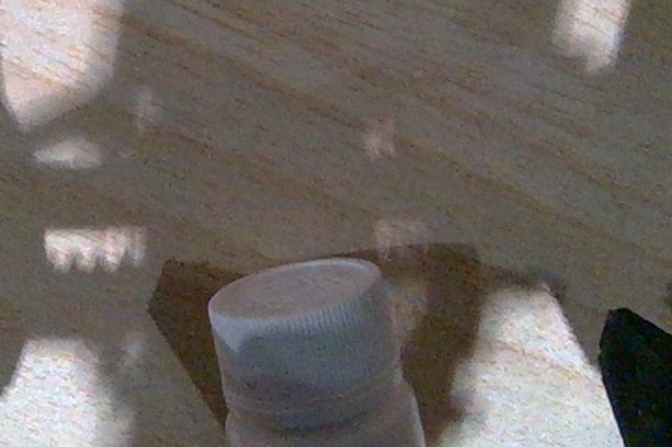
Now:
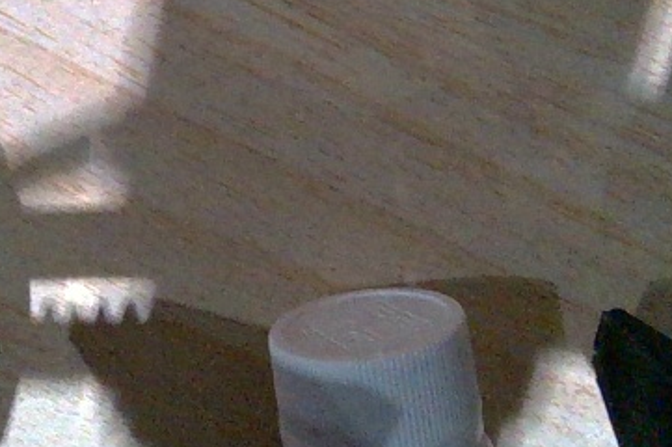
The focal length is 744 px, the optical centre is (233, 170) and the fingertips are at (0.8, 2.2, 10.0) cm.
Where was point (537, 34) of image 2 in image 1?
[442, 24]
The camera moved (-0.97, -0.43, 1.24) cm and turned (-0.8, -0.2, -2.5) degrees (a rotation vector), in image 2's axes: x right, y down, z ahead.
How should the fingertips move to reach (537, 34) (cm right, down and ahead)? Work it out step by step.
Same point in image 1: (442, 24)
Lens distortion: small
Without the rotation = (442, 24) rotated by (0.8, 0.2, 2.5) degrees = (452, 22)
Parallax in x = 452 − 537 = -85 px
Pixels from centre = 452 − 233 = 219 px
Depth = (focal length × move right − pixels from centre × move ahead) / parallax = (744 × (-0.97) − 219 × 1.24) / (-85) = (-721.68 − 271.56) / (-85) = -993.24 / (-85) = 11.7 cm
Right of the camera = (x − centre x) × depth / focal length = (537 − 233) × 11.7 / 744 = 4.8 cm
Down from the camera = (y − centre y) × depth / focal length = (34 − 170) × 11.7 / 744 = -2.1 cm
From the fingertips = (right, down, depth) − fingertips = (4.8, -2.1, 11.7) − (0.8, 2.2, 10.0) = (4.0, -4.3, 1.7) cm
Between the fingers? no
